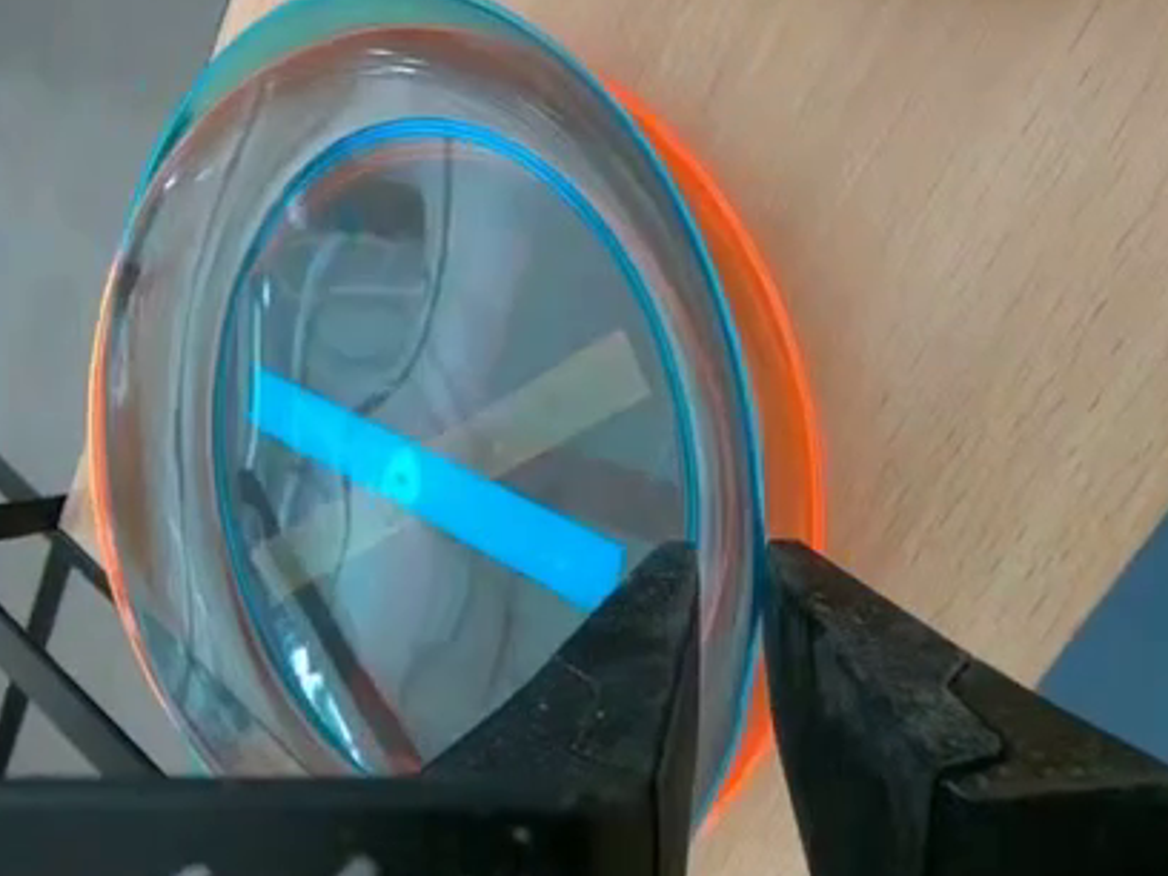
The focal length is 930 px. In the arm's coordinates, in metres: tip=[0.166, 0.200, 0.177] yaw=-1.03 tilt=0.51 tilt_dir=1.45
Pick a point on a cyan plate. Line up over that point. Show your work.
Cyan plate: pixel (425, 485)
Going straight down, the gripper lands at: (825, 544)
Gap right in the image: about -0.074 m
Gap up in the image: about 0.007 m
Image right, in the arm's axes = (cos(yaw), sin(yaw)) = (cos(-1.03), sin(-1.03)) = (0.515, -0.857)
Image up, in the arm's axes = (-sin(yaw), cos(yaw)) = (0.857, 0.515)
Move = gap right * image right + gap up * image up = -0.074 * (0.515, -0.857) + 0.007 * (0.857, 0.515) = (-0.032, 0.067) m
Goal = tip + move = (0.166, 0.200) + (-0.032, 0.067) = (0.134, 0.267) m
Length of the move = sqrt((-0.032)^2 + 0.067^2) = 0.074 m
Lined up already (within 0.02 m)? 0.074 >= 0.02, so no
